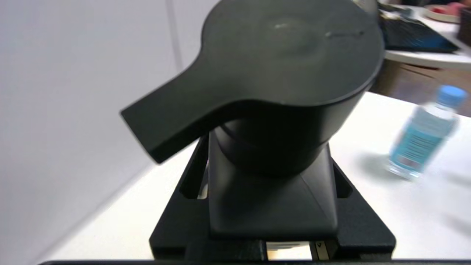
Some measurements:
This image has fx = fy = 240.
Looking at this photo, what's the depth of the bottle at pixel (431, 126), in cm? 37.2cm
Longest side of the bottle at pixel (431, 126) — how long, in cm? 17.2cm
